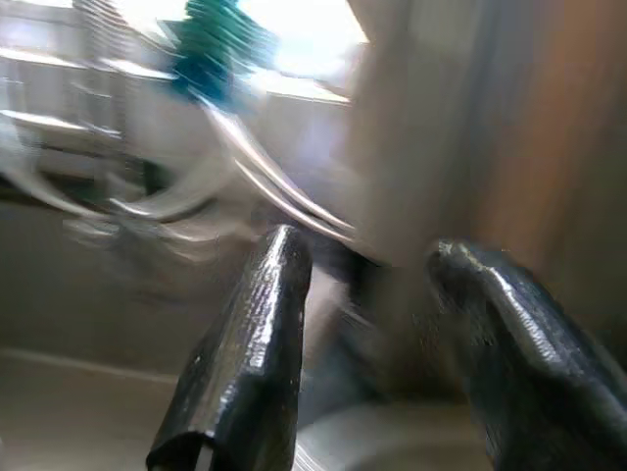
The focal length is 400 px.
Prompt: How much deeper does the spot at 10,41 sit in the image than the spot at 179,78 (mm)? Roughly is fine.
Response: About 138 millimeters.

Prompt: How much deeper does the spot at 25,63 sit in the image than the spot at 566,377 (mm)? Roughly is fine.
Response: About 340 millimeters.

Prompt: Estimate depth: the spot at 316,96. (Unit: mm) Roughly is fine.
Response: The spot at 316,96 sits about 392 millimeters away.

Prompt: If I drew a straight line from the spot at 566,377 to the spot at 316,96, how long would it be (mm)? Roughly is fine.
Response: About 370 millimeters.

Prompt: How much distance separates the camera from the spot at 181,200 (mm)? Roughly is fine.
Response: It's roughly 416 millimeters from the lens.

